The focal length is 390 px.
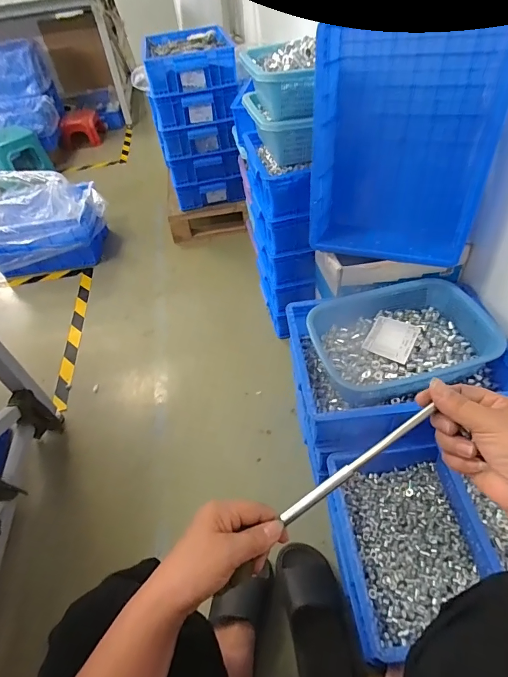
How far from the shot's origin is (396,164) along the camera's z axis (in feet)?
2.68

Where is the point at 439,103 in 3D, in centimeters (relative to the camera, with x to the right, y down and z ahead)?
(35.6, -45.1, 74.4)

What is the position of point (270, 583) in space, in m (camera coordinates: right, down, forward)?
(0.033, 0.474, 0.752)

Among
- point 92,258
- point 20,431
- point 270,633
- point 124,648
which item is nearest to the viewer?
point 124,648

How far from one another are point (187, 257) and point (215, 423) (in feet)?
2.56

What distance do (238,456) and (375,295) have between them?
51.4cm

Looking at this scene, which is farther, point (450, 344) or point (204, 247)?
point (204, 247)

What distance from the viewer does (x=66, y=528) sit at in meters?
0.89

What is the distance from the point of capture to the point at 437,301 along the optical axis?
34.44 inches

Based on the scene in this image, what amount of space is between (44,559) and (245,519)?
2.380 ft

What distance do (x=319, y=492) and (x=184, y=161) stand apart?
4.678 feet

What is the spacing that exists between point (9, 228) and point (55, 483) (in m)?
0.97

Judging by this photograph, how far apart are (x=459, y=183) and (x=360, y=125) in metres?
0.23

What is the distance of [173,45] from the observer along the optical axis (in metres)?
1.44

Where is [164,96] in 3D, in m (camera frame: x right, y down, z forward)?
(-0.307, -0.834, 1.334)

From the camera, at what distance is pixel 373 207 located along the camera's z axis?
2.827 feet

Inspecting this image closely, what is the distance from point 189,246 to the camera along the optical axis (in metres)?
1.60

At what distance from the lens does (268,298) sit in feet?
3.96

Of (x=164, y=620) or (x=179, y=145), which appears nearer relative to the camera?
(x=164, y=620)

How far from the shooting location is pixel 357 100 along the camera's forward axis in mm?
773

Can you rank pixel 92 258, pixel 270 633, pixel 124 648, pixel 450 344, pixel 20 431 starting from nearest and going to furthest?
1. pixel 124 648
2. pixel 270 633
3. pixel 450 344
4. pixel 20 431
5. pixel 92 258

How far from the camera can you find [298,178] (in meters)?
0.90

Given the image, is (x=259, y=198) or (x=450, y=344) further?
(x=259, y=198)
